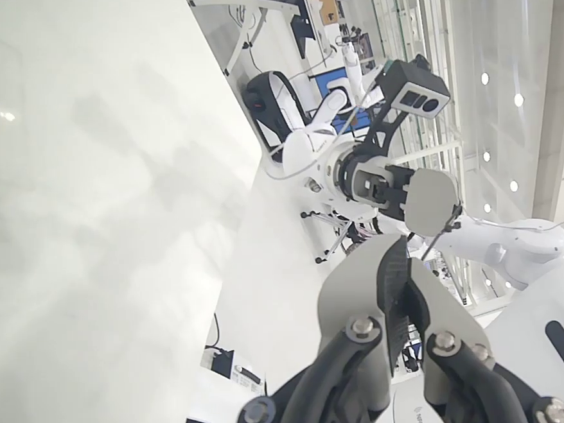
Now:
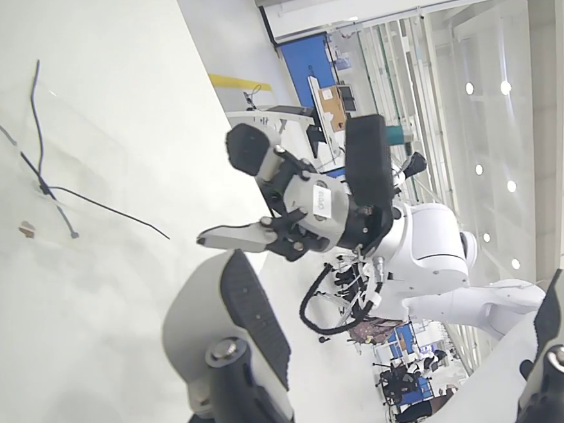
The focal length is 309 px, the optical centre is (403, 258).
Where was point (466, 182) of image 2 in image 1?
[470, 93]
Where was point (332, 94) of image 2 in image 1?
out of view
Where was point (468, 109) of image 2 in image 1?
[478, 3]
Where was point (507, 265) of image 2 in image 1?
[505, 187]
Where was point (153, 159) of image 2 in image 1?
[77, 66]
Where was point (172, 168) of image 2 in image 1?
[108, 78]
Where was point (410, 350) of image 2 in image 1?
hidden
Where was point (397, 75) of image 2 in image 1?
out of view
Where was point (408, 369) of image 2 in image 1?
hidden
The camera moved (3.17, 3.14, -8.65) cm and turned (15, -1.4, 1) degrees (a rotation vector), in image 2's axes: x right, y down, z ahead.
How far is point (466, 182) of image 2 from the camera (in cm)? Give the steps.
Same point in image 1: (470, 93)
Lens distortion: small
With the camera's turn undone = (470, 93) rotated by (-15, 1.4, -1) degrees = (469, 184)
Disparity in x = 469 − 466 = 3 px, too small to triangulate
Estimated depth ≈ 597.0 cm
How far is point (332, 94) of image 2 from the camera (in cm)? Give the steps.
Same point in image 1: out of view, so can't triangulate
Estimated depth ≈ 239.2 cm
